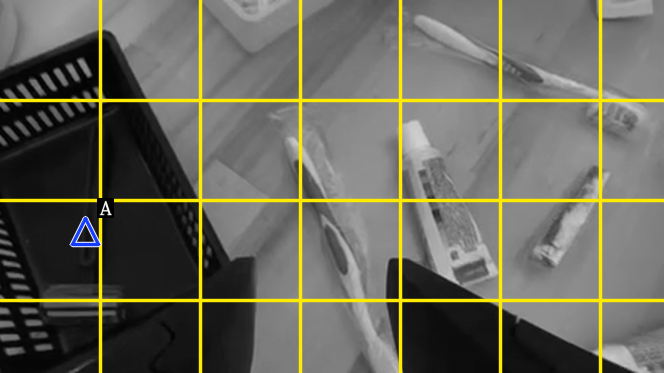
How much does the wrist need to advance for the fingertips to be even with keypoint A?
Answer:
158 mm
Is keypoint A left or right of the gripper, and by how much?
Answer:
left 119 mm
